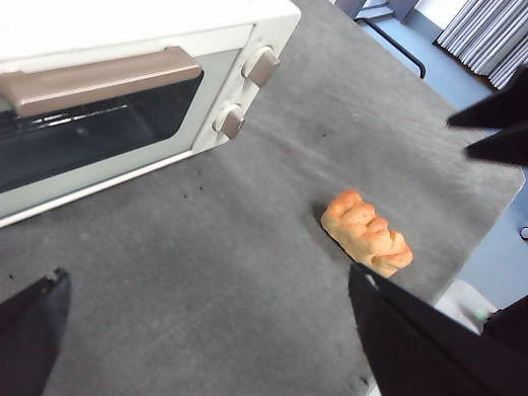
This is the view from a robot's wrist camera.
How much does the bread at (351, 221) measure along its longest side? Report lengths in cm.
Approximately 10.1 cm.
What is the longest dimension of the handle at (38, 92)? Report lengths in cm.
It measures roughly 13.1 cm.
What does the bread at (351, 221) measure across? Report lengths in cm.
I'd estimate 5.7 cm.
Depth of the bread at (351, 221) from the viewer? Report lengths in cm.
Around 52.4 cm.
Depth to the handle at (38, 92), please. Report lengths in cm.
25.4 cm from the camera.
